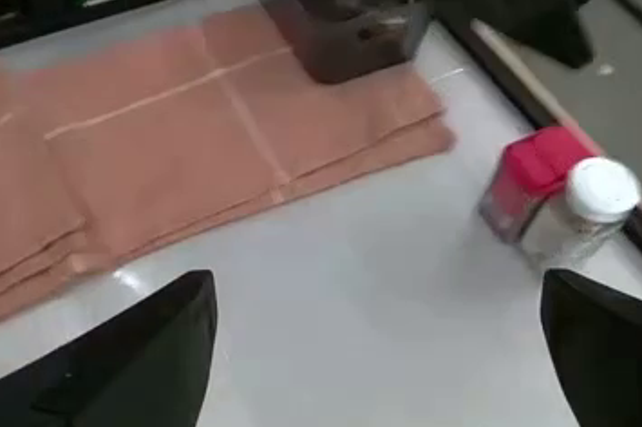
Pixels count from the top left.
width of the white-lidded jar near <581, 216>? 45 mm
